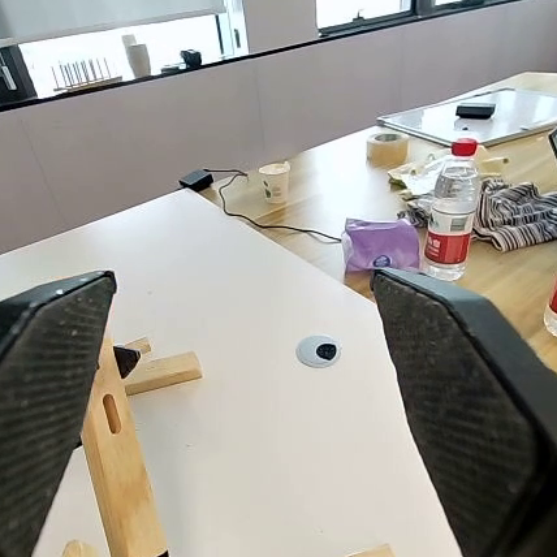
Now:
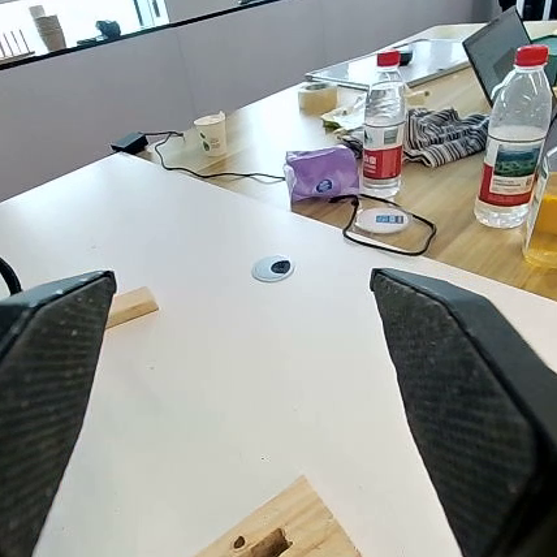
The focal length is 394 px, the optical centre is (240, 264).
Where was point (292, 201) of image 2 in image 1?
[346, 270]
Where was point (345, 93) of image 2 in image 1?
[416, 144]
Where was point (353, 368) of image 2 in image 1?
[388, 490]
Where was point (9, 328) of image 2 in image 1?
on the gripper
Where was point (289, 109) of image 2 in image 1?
[356, 158]
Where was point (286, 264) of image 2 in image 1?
[332, 349]
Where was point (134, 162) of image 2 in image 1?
[198, 201]
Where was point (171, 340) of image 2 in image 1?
[208, 414]
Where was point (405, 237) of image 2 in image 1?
hidden
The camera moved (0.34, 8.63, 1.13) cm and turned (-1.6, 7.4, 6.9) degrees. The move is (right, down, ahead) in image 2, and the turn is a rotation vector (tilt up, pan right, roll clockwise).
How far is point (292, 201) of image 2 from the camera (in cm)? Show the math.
Match in image 1: (346, 270)
Lens distortion: small
With the camera's turn undone = (346, 270) rotated by (1.6, -7.4, -6.9) degrees = (292, 250)
Parallax in y = 250 - 201 = 49 px
Pixels from centre = 250 - 264 = -14 px
Depth = (focal length · move down - pixels from centre · move ahead) / parallax = (394 · 8.63 - (-14) · 1.13) / 49 = (3400.22 - (-15.82)) / 49 = 3416.04 / 49 = 69.7 cm
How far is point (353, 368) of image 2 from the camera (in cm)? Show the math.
Match in image 1: (388, 490)
Lens distortion: small
With the camera's turn undone = (388, 490) rotated by (1.6, -7.4, -6.9) degrees = (354, 451)
Parallax in y = 451 - 368 = 83 px
Pixels from centre = 451 - 264 = 187 px
Depth = (focal length · move down - pixels from centre · move ahead) / parallax = (394 · 8.63 - 187 · 1.13) / 83 = (3400.22 - 211.31) / 83 = 3188.91 / 83 = 38.4 cm
